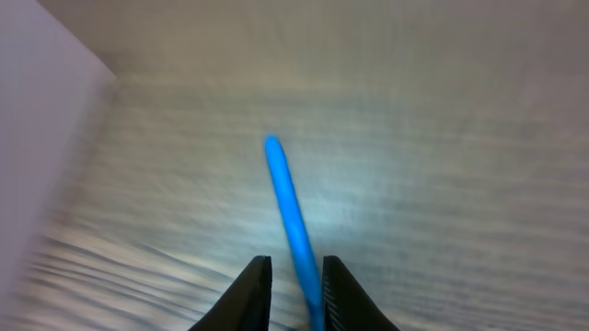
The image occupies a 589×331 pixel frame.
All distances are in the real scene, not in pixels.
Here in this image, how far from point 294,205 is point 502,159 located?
0.13 metres

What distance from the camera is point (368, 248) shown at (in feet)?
0.54

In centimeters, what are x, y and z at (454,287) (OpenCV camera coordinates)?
(8.6, 6.5, 15.6)

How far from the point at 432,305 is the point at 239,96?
0.544ft

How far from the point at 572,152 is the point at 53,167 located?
30.5cm

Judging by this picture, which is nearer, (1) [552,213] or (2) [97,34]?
(1) [552,213]

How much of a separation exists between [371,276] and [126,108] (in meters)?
0.19

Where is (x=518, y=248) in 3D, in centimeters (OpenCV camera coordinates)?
(12.3, 4.6, 16.1)

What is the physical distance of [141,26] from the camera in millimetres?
218

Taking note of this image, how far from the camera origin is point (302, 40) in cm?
20.8

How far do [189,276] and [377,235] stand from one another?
0.351 feet

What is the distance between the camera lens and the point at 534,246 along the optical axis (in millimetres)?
160

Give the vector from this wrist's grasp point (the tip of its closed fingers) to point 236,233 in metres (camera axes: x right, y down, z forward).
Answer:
(-0.032, 0.004, 0.076)

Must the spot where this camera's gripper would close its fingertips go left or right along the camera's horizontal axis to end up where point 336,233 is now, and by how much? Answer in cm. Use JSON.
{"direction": "right", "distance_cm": 2.5}

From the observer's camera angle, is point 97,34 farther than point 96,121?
Yes

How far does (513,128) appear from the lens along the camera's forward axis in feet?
0.60

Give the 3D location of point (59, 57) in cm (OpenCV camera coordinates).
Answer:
(-13.0, -6.0, 16.5)

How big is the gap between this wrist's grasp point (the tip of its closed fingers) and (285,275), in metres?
0.07

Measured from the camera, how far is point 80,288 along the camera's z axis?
0.541 feet

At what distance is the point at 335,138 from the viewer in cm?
18.5

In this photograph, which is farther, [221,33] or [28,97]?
[221,33]

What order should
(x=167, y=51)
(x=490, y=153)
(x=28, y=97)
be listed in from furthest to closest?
(x=167, y=51), (x=490, y=153), (x=28, y=97)

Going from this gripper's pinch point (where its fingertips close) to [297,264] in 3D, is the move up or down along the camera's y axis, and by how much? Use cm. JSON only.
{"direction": "down", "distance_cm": 1.9}

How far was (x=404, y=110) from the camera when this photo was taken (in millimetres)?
188

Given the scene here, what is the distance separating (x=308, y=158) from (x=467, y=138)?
0.320 ft

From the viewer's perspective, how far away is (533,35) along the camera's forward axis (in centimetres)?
20.1

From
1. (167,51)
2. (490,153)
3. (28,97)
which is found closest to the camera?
(28,97)
